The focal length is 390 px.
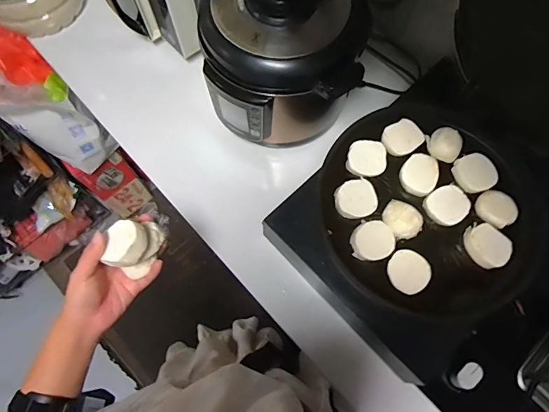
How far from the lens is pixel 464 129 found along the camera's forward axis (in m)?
0.627

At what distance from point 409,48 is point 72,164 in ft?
2.992

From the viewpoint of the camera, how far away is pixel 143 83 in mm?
868

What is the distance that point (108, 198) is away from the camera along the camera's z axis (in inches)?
53.42

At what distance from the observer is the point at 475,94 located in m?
0.617

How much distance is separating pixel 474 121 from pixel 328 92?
0.797ft

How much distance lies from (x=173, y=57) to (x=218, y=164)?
0.258 metres

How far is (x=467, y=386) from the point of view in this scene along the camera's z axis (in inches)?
24.10

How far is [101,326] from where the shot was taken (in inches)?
17.81

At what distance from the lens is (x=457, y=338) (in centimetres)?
57.0

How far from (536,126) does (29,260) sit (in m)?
1.510

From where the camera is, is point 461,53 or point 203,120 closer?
point 461,53

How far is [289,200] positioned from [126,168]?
2.763 ft

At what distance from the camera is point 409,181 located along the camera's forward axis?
607mm

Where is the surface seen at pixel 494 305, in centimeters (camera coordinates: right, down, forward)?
(31.7, 14.4, 56.2)

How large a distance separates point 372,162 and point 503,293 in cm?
26.9

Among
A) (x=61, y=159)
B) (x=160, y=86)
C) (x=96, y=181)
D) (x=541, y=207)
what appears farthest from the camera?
(x=96, y=181)

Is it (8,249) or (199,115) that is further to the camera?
(8,249)

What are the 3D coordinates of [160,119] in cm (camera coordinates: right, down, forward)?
(-25.5, -19.4, 87.3)

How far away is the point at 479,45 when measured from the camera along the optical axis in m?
0.595

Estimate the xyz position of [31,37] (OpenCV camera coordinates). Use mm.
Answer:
(-549, -380, 878)

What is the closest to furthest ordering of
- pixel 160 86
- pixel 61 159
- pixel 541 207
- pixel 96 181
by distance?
pixel 541 207
pixel 160 86
pixel 61 159
pixel 96 181

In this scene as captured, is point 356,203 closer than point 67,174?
Yes
